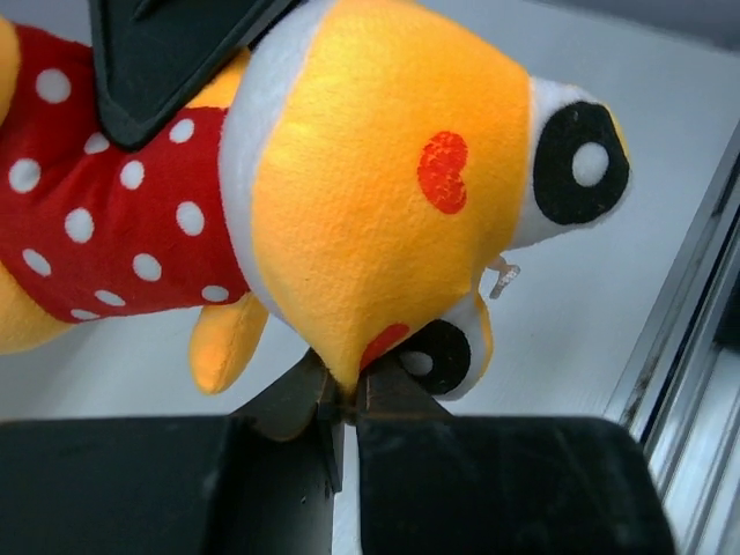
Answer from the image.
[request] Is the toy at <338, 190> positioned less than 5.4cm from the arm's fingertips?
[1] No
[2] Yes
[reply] 1
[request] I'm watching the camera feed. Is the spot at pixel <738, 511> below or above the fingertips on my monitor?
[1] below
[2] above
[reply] 1
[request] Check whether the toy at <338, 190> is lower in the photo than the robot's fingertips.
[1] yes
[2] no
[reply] 2
